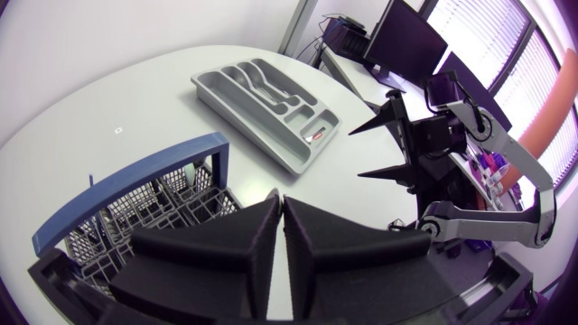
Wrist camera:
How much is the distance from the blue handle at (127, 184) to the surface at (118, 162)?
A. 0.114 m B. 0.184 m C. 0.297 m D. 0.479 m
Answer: C
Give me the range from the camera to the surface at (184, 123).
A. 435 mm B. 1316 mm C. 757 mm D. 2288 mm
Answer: A
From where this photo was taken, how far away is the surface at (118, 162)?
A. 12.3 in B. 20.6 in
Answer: A
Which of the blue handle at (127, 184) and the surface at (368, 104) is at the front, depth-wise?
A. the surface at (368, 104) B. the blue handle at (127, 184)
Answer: B
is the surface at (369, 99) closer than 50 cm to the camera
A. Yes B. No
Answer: B
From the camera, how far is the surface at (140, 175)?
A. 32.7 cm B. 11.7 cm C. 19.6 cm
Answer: B
